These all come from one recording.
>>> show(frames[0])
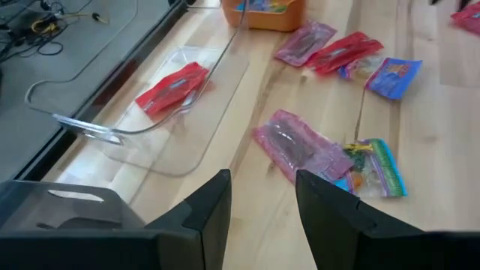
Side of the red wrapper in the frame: right.
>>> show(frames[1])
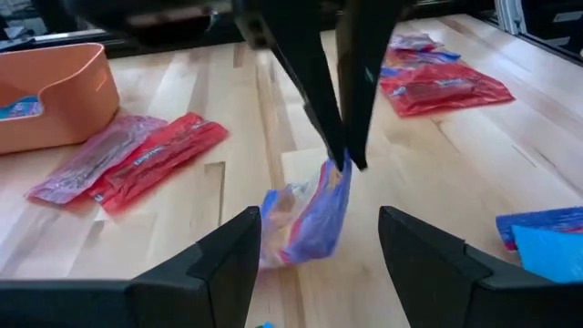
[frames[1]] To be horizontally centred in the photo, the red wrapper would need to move right.
